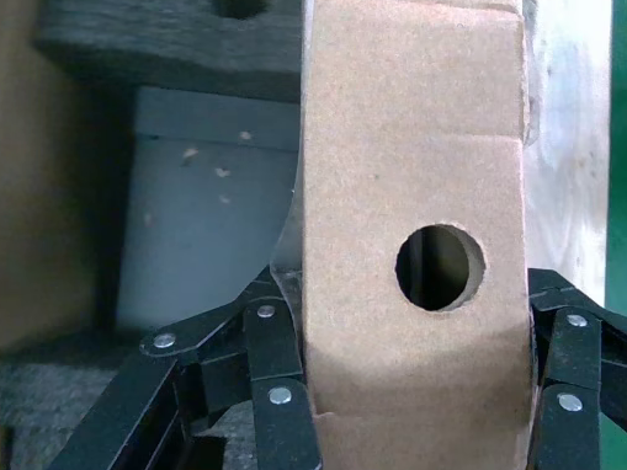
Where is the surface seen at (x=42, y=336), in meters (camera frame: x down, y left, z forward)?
(0.077, 0.205, 0.431)

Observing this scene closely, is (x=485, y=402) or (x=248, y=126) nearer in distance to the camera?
(x=485, y=402)

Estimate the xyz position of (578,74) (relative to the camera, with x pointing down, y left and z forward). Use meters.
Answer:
(-0.145, -0.238, 0.459)

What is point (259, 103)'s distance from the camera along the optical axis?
46.2 cm

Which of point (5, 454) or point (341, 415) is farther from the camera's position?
point (5, 454)

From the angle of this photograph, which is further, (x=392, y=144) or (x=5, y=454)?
(x=5, y=454)

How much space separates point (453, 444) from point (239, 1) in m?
0.417

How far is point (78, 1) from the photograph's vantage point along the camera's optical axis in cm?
38.8

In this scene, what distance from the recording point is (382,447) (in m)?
0.115

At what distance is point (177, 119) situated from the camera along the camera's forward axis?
1.517 feet

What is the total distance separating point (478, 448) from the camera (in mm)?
115

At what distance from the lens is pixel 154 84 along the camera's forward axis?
1.468 feet

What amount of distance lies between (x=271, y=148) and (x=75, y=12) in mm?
171

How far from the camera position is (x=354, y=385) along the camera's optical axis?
0.378 feet

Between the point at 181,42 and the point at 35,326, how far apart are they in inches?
9.30

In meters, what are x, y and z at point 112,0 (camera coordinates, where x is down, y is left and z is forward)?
(-0.164, 0.139, 0.389)

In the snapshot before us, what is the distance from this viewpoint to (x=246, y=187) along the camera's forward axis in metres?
0.473

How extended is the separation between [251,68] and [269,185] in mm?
113

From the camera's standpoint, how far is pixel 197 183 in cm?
47.3

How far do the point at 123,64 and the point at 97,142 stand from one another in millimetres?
98

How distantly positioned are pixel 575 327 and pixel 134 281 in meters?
0.421
